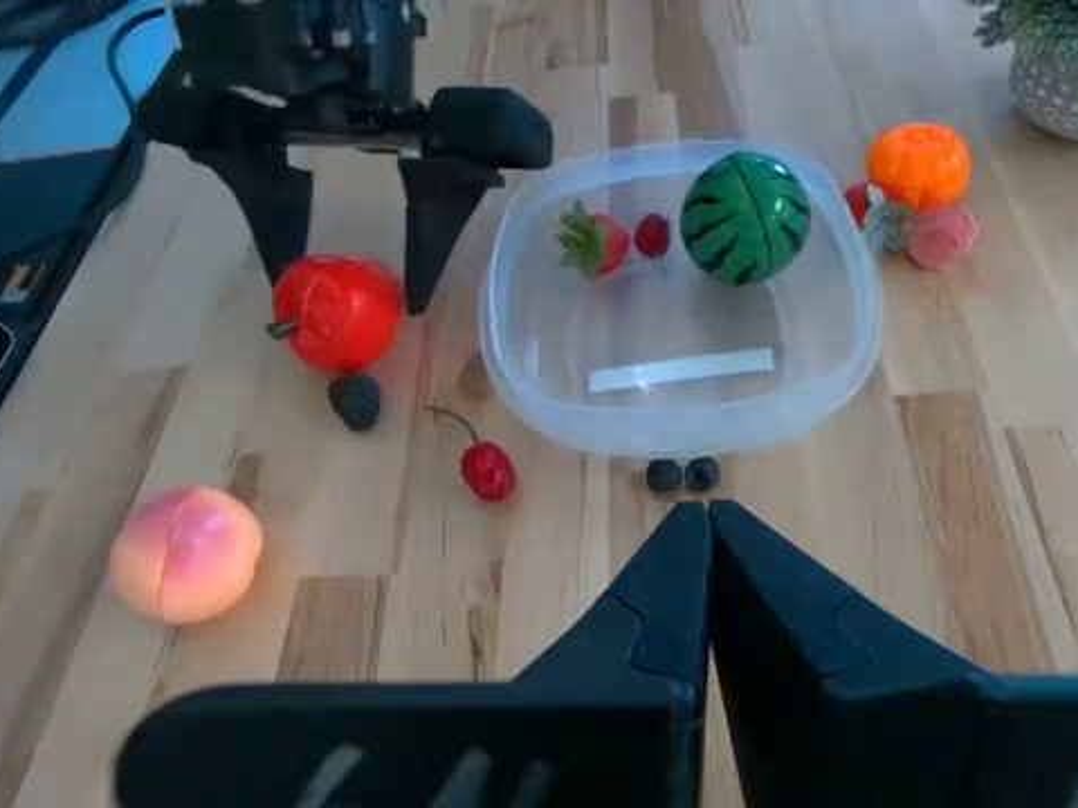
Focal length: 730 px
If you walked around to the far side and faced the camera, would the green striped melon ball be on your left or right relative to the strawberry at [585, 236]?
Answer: left
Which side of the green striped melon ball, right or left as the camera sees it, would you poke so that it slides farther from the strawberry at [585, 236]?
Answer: left
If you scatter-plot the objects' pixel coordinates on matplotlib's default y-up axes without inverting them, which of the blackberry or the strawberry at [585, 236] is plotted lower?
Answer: the strawberry
